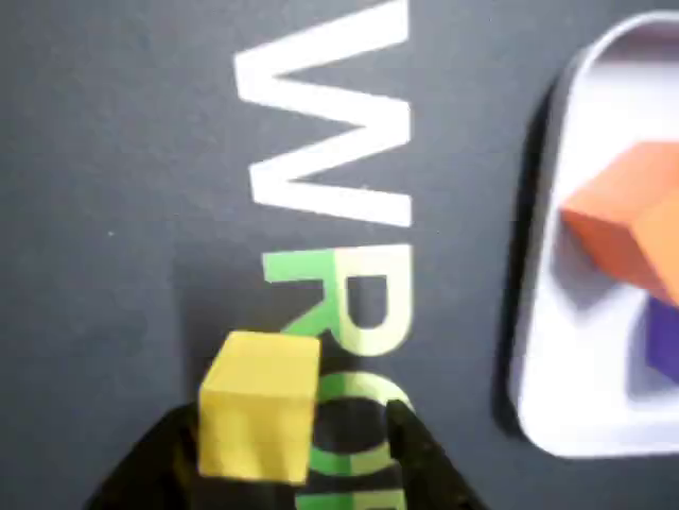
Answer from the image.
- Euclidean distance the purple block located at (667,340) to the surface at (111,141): 148 mm.
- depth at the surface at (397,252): 96 mm.
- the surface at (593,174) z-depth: 89 mm.
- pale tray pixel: (552,352)
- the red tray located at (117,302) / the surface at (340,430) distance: Not found.
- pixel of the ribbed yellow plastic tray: Not visible.
